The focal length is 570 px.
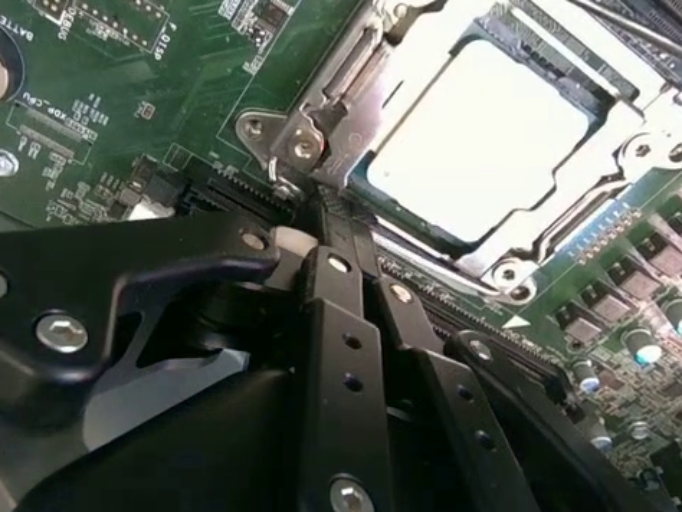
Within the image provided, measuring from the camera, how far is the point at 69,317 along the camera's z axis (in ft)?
0.228

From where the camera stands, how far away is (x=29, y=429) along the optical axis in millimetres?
65

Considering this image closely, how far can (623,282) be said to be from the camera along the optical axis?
169mm

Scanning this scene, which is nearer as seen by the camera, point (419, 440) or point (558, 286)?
point (419, 440)

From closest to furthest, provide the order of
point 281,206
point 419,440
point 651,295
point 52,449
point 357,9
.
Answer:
point 52,449
point 419,440
point 357,9
point 281,206
point 651,295

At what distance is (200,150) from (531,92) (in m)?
0.082

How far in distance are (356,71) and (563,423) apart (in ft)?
0.281

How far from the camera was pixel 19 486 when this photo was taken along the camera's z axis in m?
0.059

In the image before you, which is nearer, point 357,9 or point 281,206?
point 357,9

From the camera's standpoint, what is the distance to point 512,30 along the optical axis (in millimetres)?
130

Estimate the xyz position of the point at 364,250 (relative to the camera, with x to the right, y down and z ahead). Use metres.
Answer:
(0.005, -0.001, 0.136)

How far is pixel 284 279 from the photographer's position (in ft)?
0.373

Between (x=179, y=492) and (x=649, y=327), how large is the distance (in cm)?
17.1

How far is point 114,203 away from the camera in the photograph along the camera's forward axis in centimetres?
15.6

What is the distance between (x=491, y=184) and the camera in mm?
149

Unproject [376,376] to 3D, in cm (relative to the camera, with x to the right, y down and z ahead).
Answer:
(0.5, 1.8, 8.8)

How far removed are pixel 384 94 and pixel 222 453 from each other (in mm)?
93
